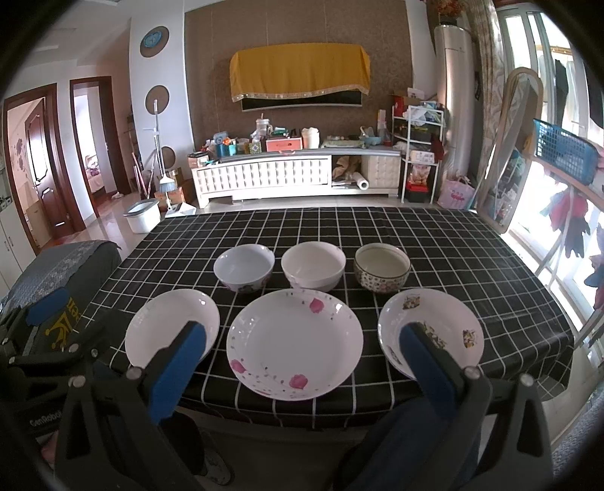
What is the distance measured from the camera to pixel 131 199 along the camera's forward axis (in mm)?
2571

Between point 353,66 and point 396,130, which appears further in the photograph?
point 396,130

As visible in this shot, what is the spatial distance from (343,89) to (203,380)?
6.887 ft

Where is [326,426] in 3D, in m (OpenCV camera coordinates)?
(0.034, 0.240, 0.262)

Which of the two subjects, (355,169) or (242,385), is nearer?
(242,385)

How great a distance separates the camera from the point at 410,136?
1.497 m

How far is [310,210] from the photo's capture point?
2.303 feet

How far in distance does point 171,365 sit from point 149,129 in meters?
2.455

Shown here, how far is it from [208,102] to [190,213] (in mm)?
1070

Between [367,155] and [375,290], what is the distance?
1.719 metres

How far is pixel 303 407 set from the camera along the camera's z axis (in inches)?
9.76

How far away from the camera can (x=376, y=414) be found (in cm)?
24.4

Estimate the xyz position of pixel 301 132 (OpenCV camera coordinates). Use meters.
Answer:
(-0.013, -1.066, 1.791)

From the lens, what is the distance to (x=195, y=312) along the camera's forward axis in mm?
359

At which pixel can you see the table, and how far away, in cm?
(472, 242), 52.8 cm

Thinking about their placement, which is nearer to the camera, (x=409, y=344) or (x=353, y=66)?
(x=409, y=344)

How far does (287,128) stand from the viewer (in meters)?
1.839

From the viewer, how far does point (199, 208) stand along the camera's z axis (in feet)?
6.340
